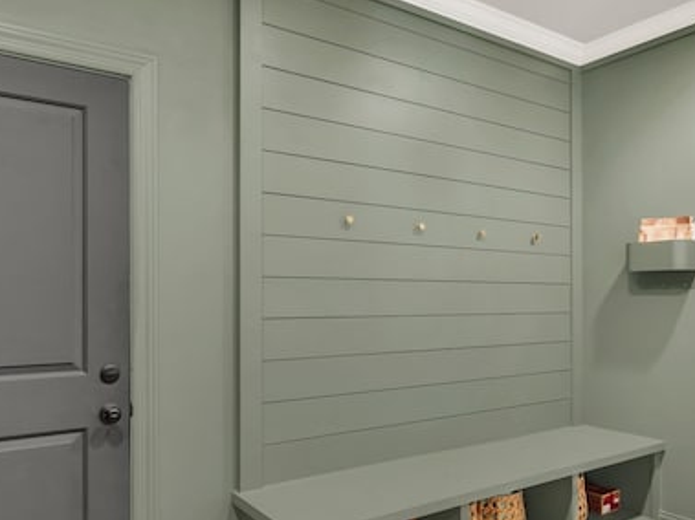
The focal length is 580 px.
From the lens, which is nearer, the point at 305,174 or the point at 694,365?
the point at 305,174

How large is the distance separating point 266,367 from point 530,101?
86.8 inches

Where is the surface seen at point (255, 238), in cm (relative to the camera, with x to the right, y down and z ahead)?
(-37, -8, 235)

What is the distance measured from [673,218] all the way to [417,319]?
1.51 m

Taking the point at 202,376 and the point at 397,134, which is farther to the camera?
the point at 397,134

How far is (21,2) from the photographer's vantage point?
1964 mm

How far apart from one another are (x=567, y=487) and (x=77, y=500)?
2.15 m

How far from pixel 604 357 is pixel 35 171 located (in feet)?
10.2

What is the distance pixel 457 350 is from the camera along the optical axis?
3004 mm

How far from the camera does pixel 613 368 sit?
339 centimetres

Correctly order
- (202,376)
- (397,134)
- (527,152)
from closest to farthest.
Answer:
(202,376) → (397,134) → (527,152)

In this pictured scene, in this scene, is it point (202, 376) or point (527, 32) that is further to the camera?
point (527, 32)

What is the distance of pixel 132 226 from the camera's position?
211 centimetres

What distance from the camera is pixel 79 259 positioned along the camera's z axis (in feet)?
6.61

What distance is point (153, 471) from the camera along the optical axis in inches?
82.1

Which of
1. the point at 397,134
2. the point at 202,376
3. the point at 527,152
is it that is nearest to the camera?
the point at 202,376

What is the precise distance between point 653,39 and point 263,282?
99.6 inches

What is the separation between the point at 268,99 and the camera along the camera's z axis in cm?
245

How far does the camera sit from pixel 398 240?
2.81 metres

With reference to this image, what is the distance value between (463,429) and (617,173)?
1749mm

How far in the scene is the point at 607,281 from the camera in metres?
3.45

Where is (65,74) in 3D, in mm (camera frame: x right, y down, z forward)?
(-971, -634, 2029)

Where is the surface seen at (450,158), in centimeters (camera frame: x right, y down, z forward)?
(53, -52, 305)
